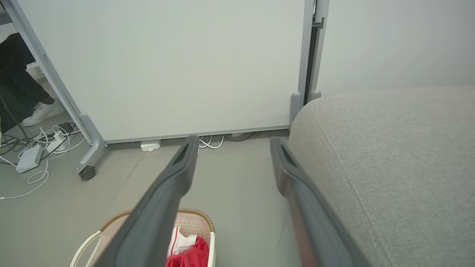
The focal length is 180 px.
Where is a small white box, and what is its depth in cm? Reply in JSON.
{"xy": [149, 145], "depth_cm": 92.3}
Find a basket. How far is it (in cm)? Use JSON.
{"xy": [193, 221], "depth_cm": 46.8}
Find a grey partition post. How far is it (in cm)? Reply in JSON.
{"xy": [81, 119], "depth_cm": 82.4}
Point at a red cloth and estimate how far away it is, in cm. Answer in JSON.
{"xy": [197, 258], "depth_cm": 39.2}
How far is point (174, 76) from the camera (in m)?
0.713
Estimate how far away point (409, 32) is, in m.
0.597
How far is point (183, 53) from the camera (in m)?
0.663
